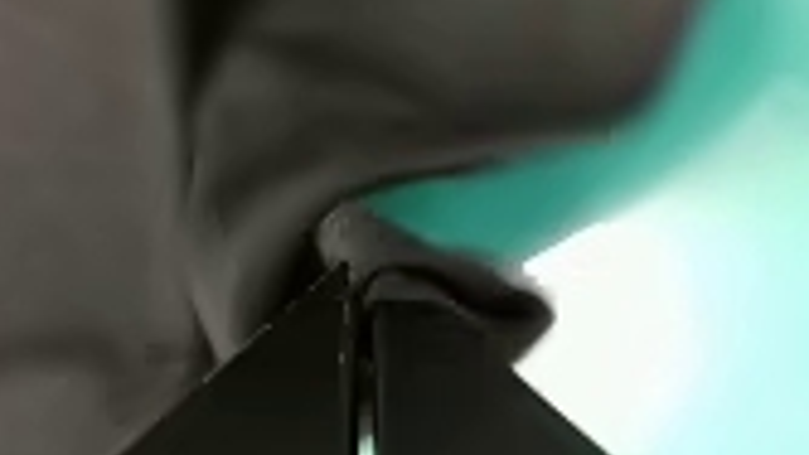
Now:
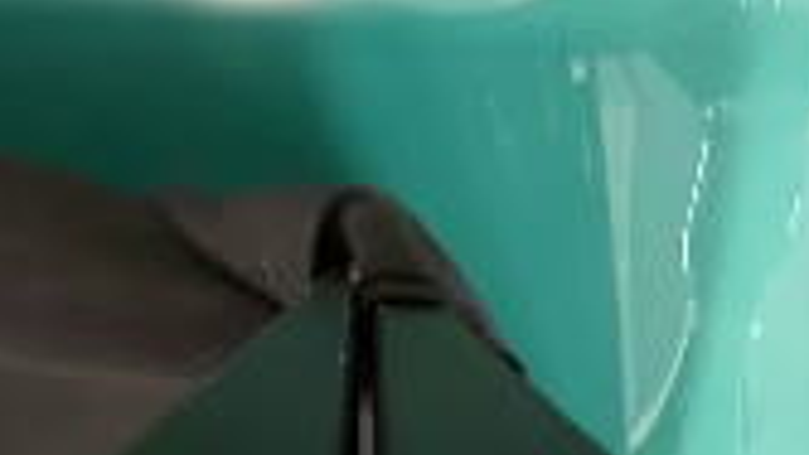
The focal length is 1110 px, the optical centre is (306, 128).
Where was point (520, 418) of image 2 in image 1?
on the gripper
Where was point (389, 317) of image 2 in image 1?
on the gripper
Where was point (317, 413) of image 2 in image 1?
on the gripper
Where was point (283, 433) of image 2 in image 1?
on the gripper
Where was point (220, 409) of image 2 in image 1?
on the gripper
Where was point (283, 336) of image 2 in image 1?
on the gripper
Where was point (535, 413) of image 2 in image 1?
on the gripper
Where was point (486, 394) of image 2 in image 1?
on the gripper
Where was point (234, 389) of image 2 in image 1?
on the gripper
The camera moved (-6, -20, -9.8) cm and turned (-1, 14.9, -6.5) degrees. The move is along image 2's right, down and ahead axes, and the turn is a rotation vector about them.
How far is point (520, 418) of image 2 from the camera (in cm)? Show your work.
In image 1: it moves with the camera, so can't triangulate
Depth by eye ~ 11.2 cm
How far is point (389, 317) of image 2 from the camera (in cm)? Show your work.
In image 1: it moves with the camera, so can't triangulate
Depth by eye ~ 14.0 cm
